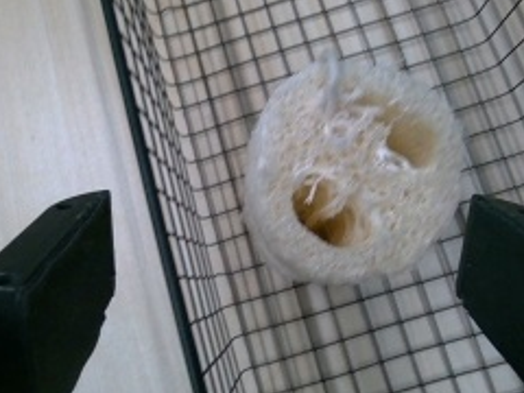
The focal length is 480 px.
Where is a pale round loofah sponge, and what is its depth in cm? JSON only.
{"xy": [354, 167], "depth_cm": 12.9}
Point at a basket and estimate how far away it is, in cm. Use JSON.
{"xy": [479, 3], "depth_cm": 21.9}
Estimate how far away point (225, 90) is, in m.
0.224
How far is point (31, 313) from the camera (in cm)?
6.4
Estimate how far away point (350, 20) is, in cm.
22.4
